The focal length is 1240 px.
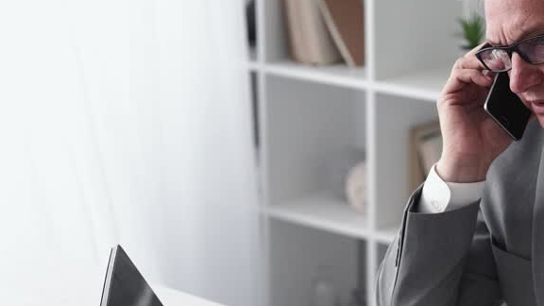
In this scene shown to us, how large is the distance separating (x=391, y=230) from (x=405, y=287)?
61.7 inches

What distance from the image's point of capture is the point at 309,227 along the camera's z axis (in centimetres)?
385

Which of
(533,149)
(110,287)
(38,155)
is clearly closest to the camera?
(110,287)

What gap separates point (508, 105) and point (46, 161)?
1580mm

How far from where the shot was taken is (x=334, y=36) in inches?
137

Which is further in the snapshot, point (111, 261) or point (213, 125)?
point (213, 125)

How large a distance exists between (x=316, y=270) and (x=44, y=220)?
1.05 m

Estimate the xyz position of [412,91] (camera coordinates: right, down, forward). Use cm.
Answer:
(36, -16, 317)

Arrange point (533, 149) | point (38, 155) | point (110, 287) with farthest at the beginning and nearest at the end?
point (38, 155) > point (533, 149) > point (110, 287)

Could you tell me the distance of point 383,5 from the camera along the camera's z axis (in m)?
3.25

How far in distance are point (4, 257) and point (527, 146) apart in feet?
5.21

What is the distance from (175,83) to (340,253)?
858 mm

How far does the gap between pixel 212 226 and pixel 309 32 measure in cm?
62

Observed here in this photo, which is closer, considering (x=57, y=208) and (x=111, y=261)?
(x=111, y=261)

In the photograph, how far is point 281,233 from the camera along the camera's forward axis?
3772 mm

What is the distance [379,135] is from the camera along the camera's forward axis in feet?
10.9

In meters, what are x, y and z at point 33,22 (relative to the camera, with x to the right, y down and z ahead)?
(-0.58, -0.32, 3.10)

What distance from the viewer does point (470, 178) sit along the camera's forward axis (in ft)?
6.05

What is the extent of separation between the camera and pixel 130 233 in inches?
134

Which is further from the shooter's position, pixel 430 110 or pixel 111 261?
pixel 430 110

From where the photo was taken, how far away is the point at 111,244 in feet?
10.8

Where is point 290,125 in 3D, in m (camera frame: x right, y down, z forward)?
(0.05, -0.08, 3.68)

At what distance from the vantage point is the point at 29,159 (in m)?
3.11
